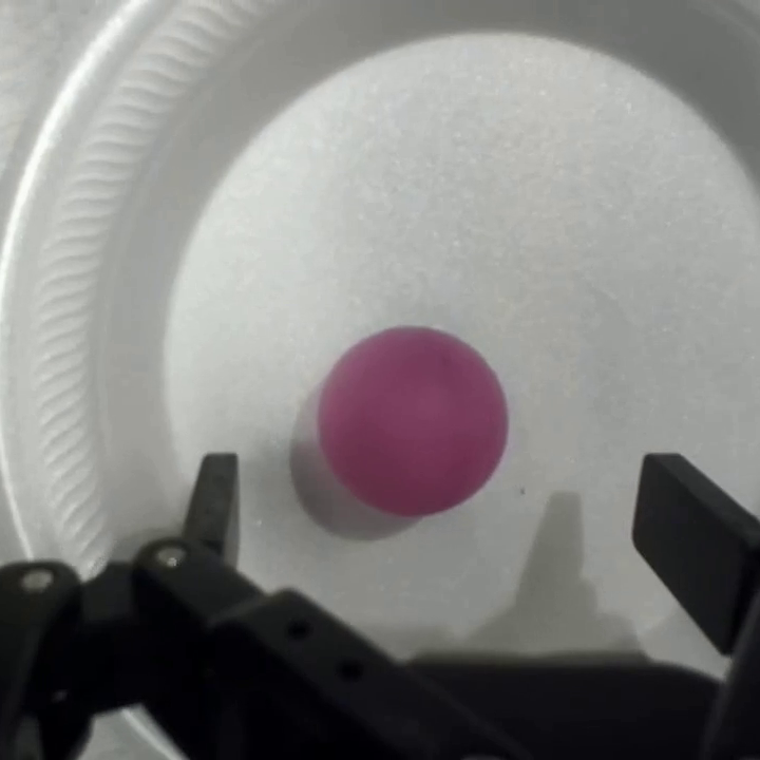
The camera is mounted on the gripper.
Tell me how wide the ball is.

0.038m

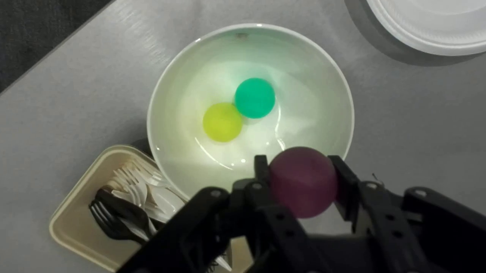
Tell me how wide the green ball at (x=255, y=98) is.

0.039m

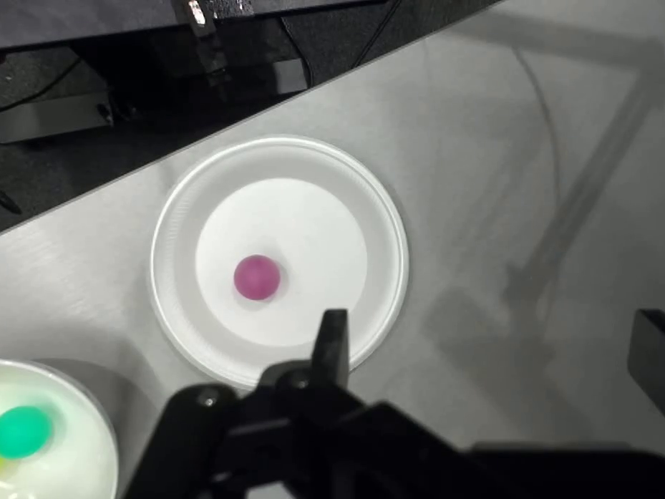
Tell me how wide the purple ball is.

0.039m

